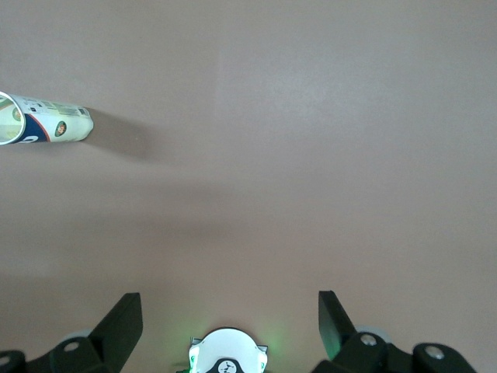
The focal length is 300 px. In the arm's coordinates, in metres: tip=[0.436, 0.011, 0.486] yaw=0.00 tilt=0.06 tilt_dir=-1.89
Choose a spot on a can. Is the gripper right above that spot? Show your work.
Can: at (29, 120)
Spot straight below the gripper: (247, 176)
Error right in the image: about -0.316 m
Error up in the image: about 0.113 m
Image right, in the arm's axes = (cos(yaw), sin(yaw)) = (cos(0.00), sin(0.00)) = (1.000, 0.000)
Image up, in the arm's axes = (-sin(yaw), cos(yaw)) = (0.000, 1.000)
Move = error right * image right + error up * image up = -0.316 * (1.000, 0.000) + 0.113 * (0.000, 1.000) = (-0.316, 0.113) m
Target = tip + move = (0.436, 0.011) + (-0.316, 0.113) = (0.120, 0.124) m
Distance to move = sqrt((-0.316)^2 + 0.113^2) = 0.336 m
Lined up (within 0.02 m)? 0.336 >= 0.02, so no
